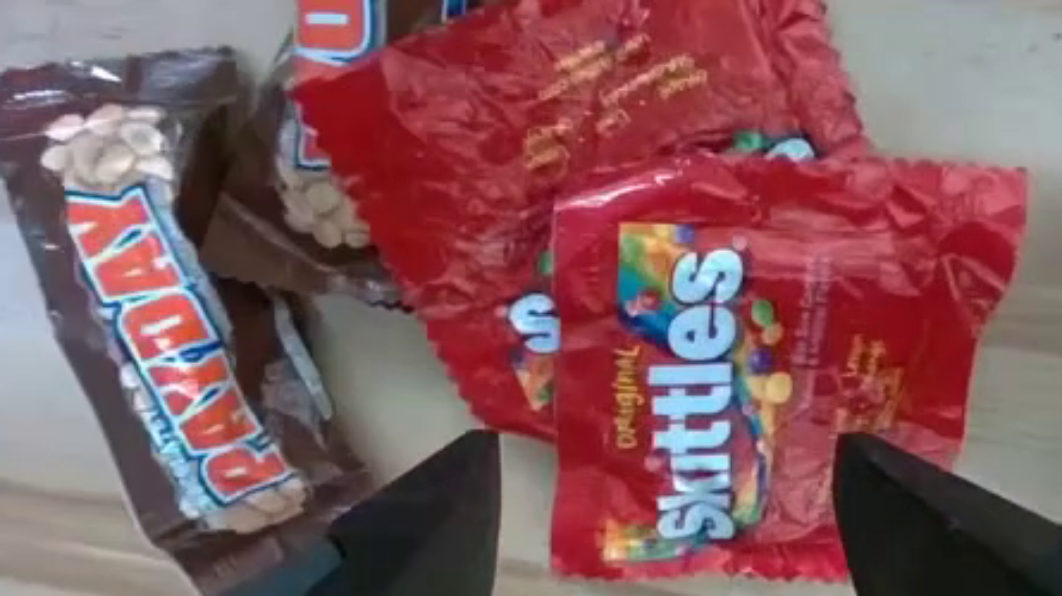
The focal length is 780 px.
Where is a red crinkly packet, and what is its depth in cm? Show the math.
Position in the image: (779, 287)
Edge pixels: (556, 366), (971, 369)
Apparent size = √((971 − 556)² + (369 − 366)²) = 415 px
Physical size ≈ 7.0 cm
Depth = focal length × physical size / apparent size = 780 × 7.0 / 415 = 13.2 cm
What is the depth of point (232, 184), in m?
0.132
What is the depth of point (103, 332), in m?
0.128
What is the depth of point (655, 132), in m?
0.126
